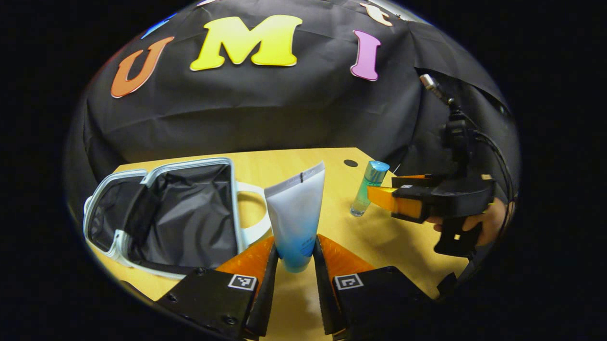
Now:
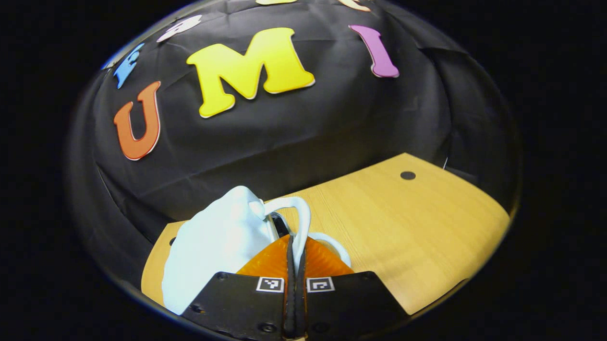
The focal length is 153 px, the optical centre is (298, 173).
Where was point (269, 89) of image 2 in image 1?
[255, 60]
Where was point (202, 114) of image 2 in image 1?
[191, 67]
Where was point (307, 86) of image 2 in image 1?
[287, 65]
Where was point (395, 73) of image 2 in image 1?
[373, 78]
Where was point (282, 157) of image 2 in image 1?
[242, 117]
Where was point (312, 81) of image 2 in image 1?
[294, 63]
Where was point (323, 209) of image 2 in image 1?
[265, 169]
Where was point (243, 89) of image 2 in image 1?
[234, 55]
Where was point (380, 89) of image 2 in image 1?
[352, 86]
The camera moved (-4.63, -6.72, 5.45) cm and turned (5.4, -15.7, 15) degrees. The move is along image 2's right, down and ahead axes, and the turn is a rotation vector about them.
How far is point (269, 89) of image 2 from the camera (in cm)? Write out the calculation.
Same point in image 1: (255, 60)
Lens distortion: too large to triangulate
Depth ≈ 35.4 cm
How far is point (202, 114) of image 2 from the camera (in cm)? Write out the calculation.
Same point in image 1: (191, 67)
Lens distortion: too large to triangulate
Depth ≈ 35.0 cm
